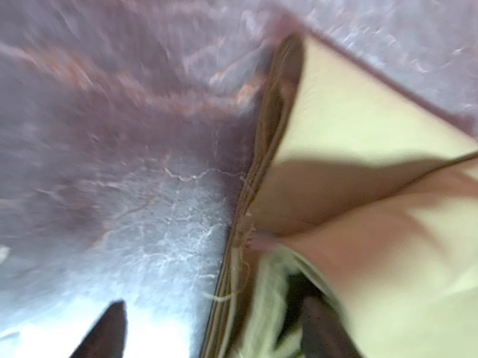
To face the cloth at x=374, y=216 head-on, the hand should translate 6.7 cm right and 0.6 cm up.
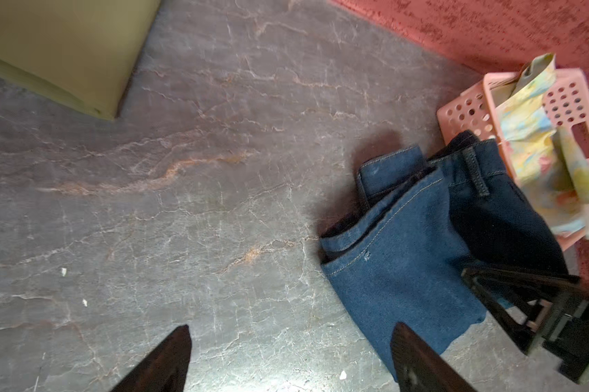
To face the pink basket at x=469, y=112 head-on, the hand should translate 26.9 cm right and 4.6 cm up.
